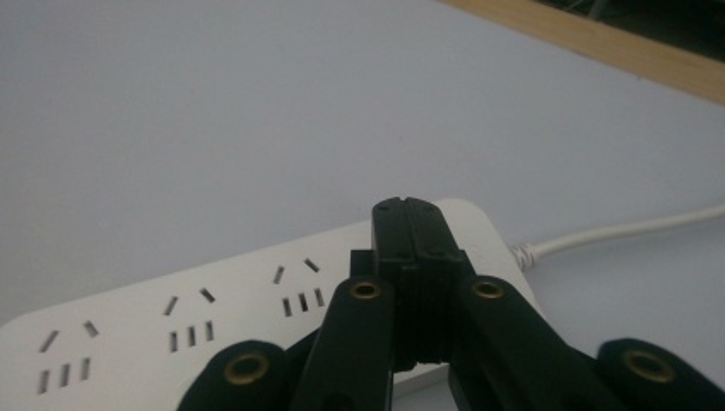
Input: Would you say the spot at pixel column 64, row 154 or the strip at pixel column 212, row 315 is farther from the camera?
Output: spot at pixel column 64, row 154
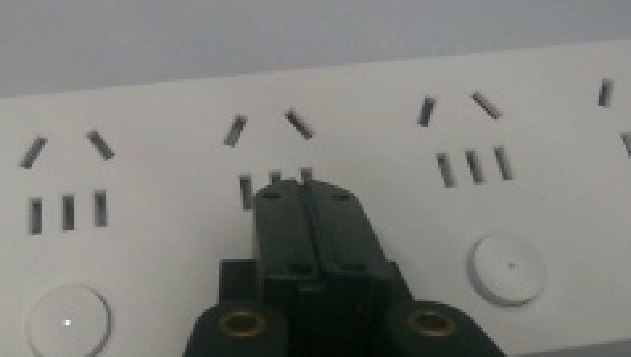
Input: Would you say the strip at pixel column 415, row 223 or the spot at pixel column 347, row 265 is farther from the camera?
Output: strip at pixel column 415, row 223
